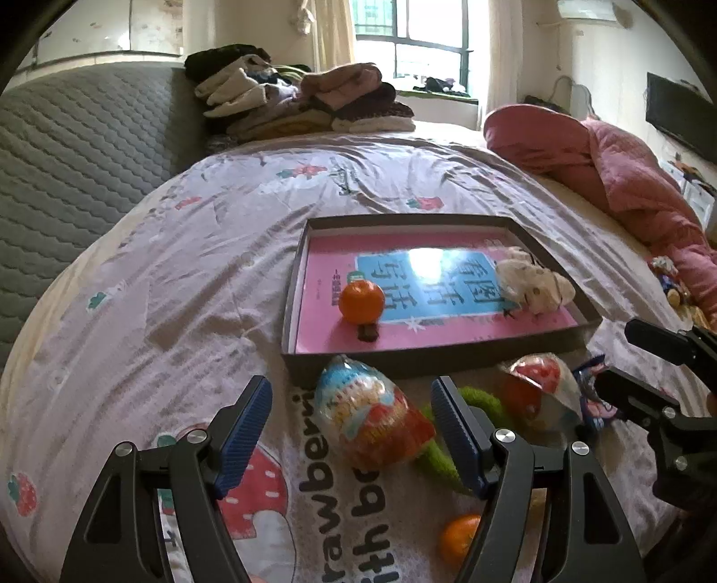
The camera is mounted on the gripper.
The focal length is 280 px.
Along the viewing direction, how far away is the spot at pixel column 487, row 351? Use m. 0.192 m
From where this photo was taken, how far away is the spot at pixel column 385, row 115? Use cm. 101.1 cm
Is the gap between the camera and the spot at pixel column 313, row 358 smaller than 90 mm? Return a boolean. false
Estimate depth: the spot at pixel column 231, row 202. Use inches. 18.2 in
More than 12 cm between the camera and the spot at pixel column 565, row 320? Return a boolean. true
